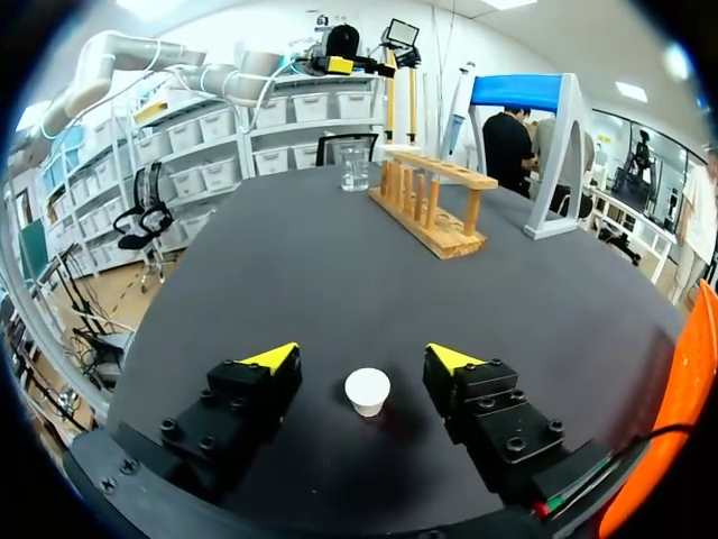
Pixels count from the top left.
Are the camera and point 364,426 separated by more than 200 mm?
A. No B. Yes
A.

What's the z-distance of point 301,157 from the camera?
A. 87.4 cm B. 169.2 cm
B.

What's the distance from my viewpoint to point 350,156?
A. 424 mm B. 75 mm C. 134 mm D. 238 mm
A.

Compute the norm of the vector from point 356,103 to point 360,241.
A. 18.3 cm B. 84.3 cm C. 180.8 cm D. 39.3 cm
C.

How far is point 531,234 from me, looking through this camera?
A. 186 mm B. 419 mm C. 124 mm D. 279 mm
D.

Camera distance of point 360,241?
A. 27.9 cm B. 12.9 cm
A.

